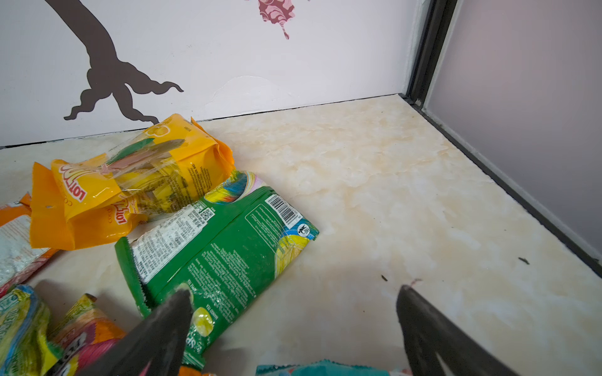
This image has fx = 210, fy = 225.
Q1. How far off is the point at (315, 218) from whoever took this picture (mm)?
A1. Approx. 229 millimetres.

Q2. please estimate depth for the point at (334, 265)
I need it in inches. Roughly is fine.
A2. Approx. 8 inches.

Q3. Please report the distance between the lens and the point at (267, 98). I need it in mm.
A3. Approx. 450 millimetres.

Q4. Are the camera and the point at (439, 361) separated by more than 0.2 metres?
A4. No.

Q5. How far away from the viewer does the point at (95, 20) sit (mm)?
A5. Approx. 358 millimetres.

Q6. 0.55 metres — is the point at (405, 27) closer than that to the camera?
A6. Yes.

